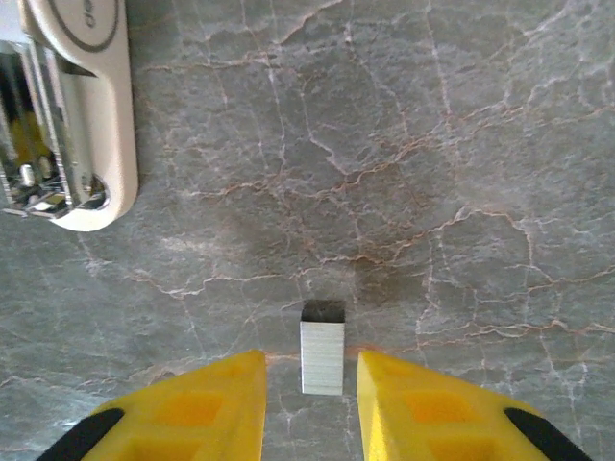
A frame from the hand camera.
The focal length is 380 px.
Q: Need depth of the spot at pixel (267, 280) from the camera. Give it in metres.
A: 0.107m.
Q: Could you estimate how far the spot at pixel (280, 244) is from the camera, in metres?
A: Depth: 0.102m.
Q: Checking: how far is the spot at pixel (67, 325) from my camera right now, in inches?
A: 4.7in or so.
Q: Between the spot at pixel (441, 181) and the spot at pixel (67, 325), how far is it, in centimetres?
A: roughly 12.1cm
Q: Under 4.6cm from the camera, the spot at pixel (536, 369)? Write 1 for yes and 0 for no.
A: 0
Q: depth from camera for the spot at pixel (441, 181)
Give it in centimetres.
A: Approximately 9.1cm.
